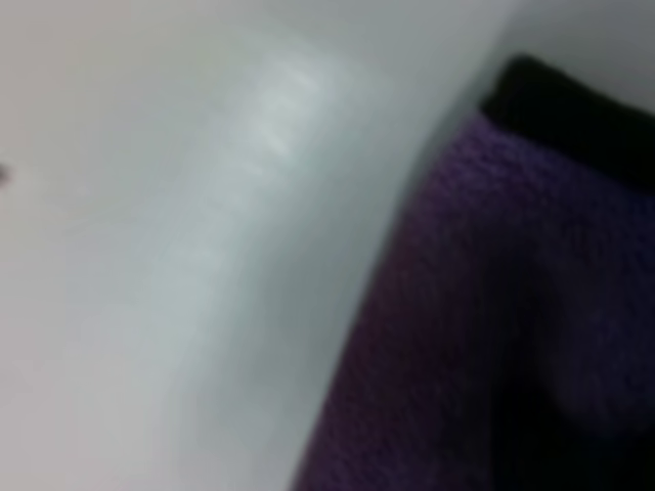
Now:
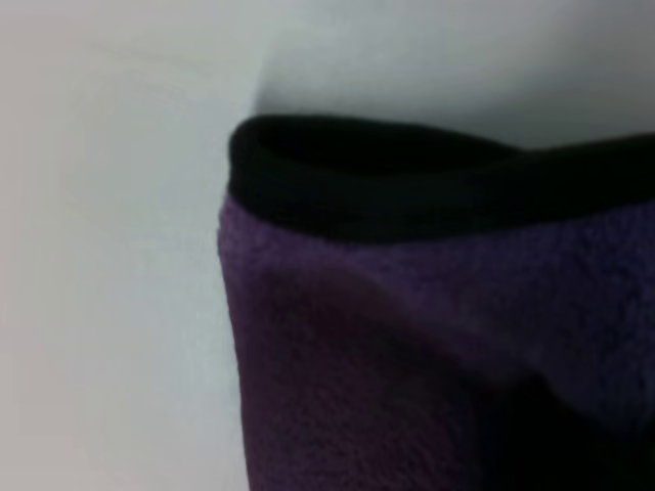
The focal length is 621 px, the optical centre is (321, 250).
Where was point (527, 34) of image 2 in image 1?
out of view
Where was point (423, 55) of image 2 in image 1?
out of view
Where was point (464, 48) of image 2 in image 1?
out of view
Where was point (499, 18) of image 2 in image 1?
out of view
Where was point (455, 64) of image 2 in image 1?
out of view
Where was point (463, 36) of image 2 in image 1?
out of view
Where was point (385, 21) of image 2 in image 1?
out of view
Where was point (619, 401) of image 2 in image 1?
on the gripper
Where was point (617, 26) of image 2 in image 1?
out of view
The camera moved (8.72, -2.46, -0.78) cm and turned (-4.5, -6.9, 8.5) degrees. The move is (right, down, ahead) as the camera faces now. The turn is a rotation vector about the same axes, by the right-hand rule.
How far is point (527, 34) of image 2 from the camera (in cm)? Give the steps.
Match in image 1: out of view, so can't triangulate
Depth by eye ≈ 10.7 cm
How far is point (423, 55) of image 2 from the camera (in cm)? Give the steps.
Match in image 1: out of view, so can't triangulate
Depth by eye ≈ 10.8 cm
